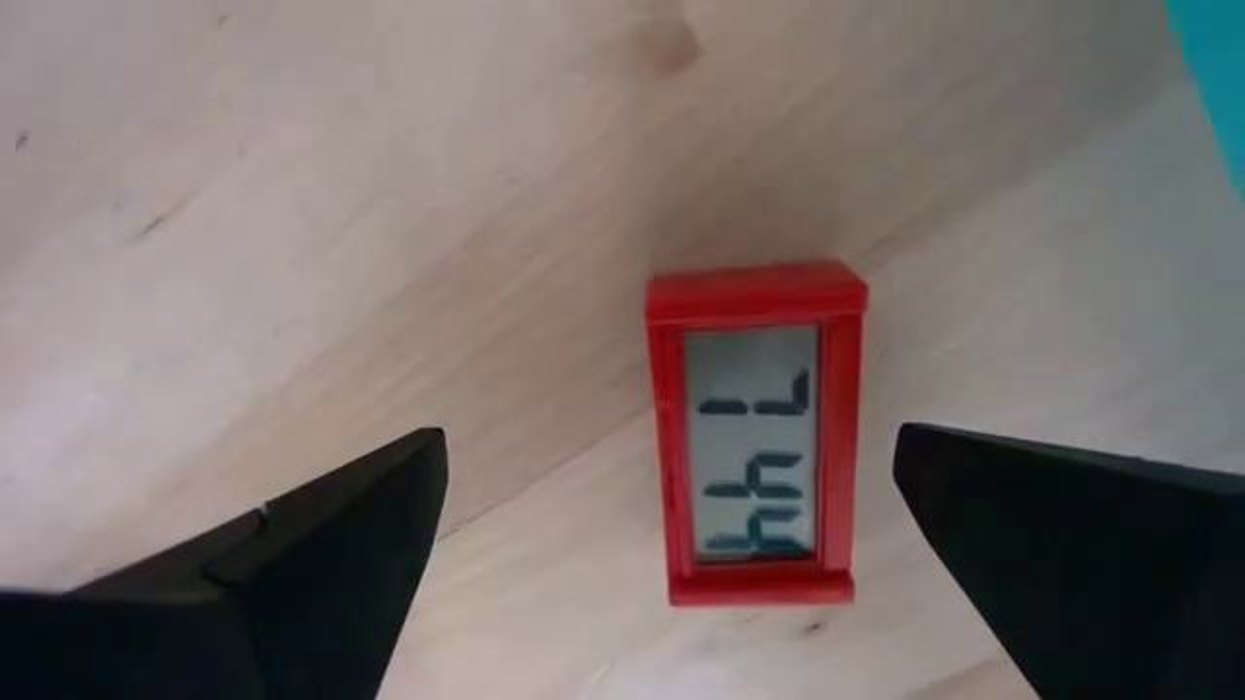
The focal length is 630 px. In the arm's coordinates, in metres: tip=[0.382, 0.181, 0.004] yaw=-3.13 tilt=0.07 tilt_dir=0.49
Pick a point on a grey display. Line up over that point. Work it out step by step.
Grey display: at (753, 438)
Going straight down, the gripper lands at: (680, 447)
Offset right in the image ≈ 0.013 m
Offset up in the image ≈ 0.002 m
Image right, in the arm's axes = (cos(yaw), sin(yaw)) = (cos(-3.13), sin(-3.13)) = (-1.000, -0.012)
Image up, in the arm's axes = (-sin(yaw), cos(yaw)) = (0.012, -1.000)
Move = offset right × image right + offset up × image up = 0.013 × (-1.000, -0.012) + 0.002 × (0.012, -1.000) = (-0.013, -0.002) m
New position = tip + move = (0.382, 0.181) + (-0.013, -0.002) = (0.369, 0.179) m
Length of the move = √((-0.013)² + (-0.002)²) = 0.013 m
Lined up before moving (within 0.02 m)? 0.013 < 0.02, so yes
